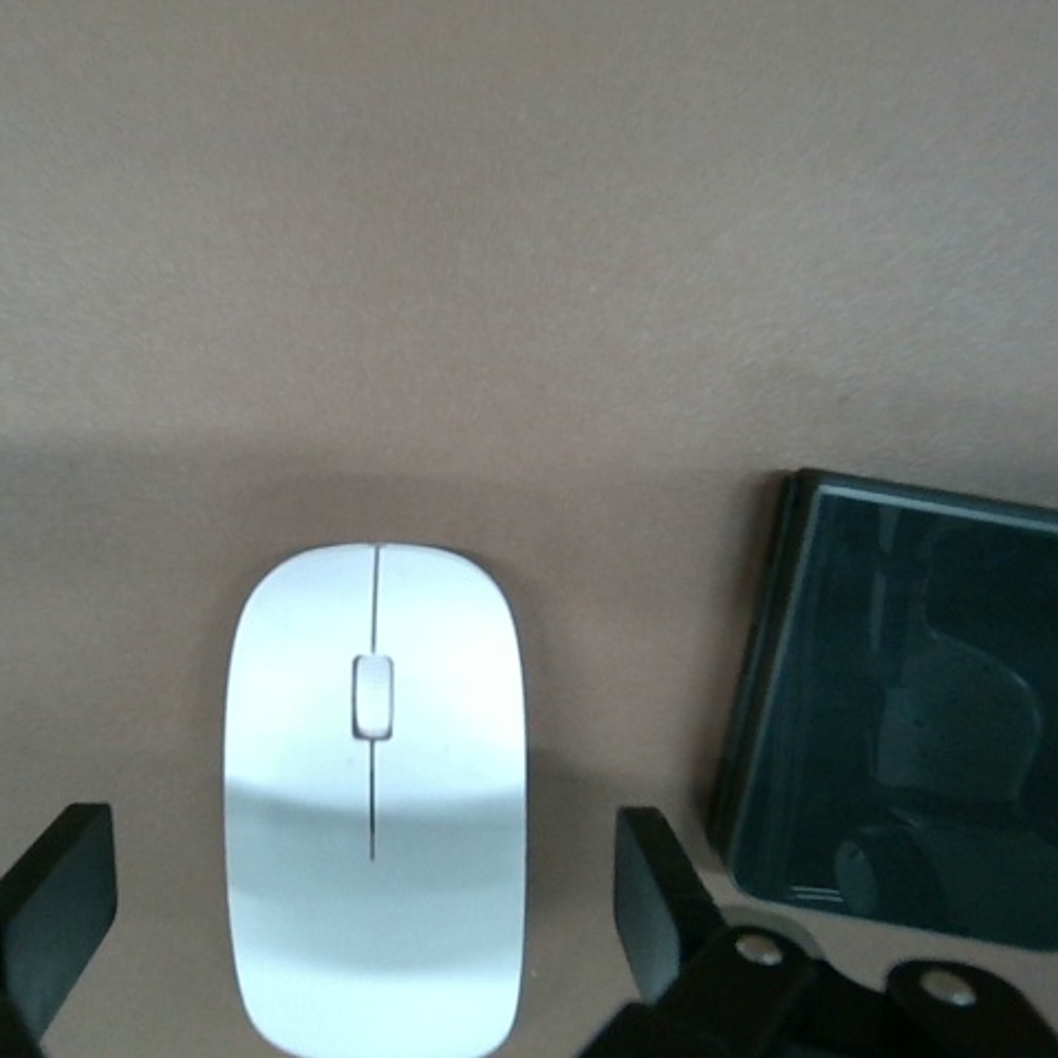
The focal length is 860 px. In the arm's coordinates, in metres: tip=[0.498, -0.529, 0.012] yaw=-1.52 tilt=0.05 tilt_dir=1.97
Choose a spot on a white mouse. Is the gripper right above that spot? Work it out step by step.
White mouse: at (375, 794)
Spot straight below the gripper: (365, 861)
Offset right in the image ≈ 0.003 m
Offset up in the image ≈ 0.015 m
Image right, in the arm's axes = (cos(yaw), sin(yaw)) = (cos(-1.52), sin(-1.52)) = (0.051, -0.999)
Image up, in the arm's axes = (-sin(yaw), cos(yaw)) = (0.999, 0.051)
Move = offset right × image right + offset up × image up = 0.003 × (0.051, -0.999) + 0.015 × (0.999, 0.051) = (0.015, -0.002) m
Goal = tip + move = (0.498, -0.529) + (0.015, -0.002) = (0.513, -0.531) m
Length of the move = √(0.015² + (-0.002)²) = 0.015 m
Lined up (within 0.02 m)? 0.015 < 0.02, so yes
